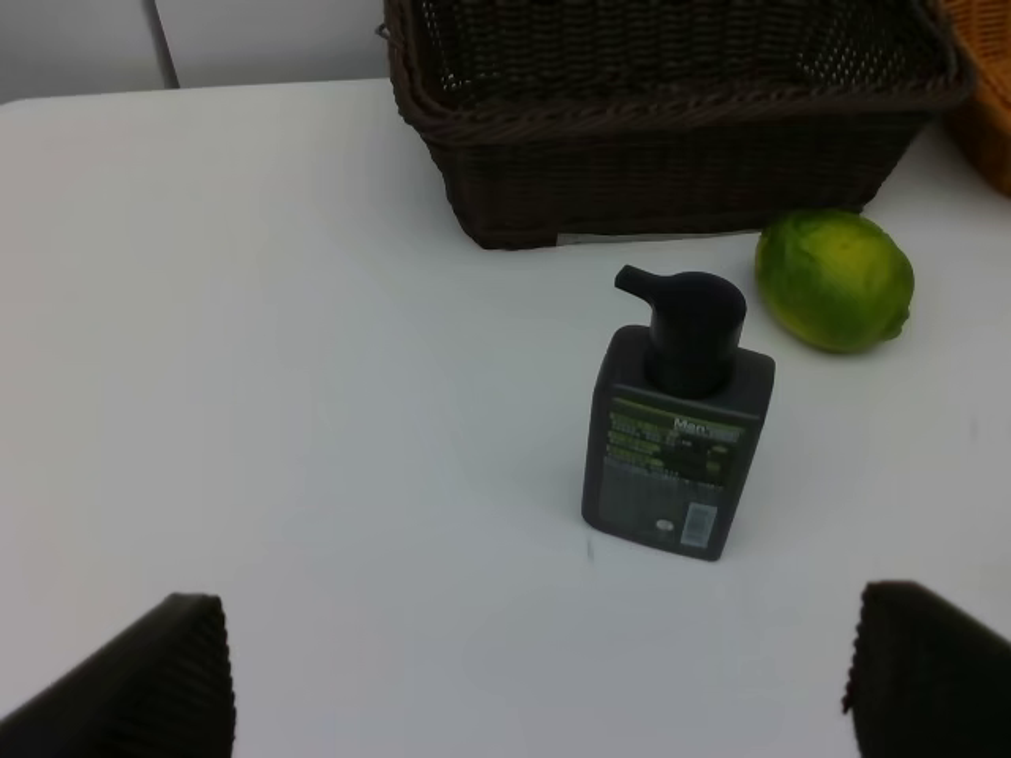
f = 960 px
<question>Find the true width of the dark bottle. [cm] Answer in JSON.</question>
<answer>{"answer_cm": 6.2}</answer>
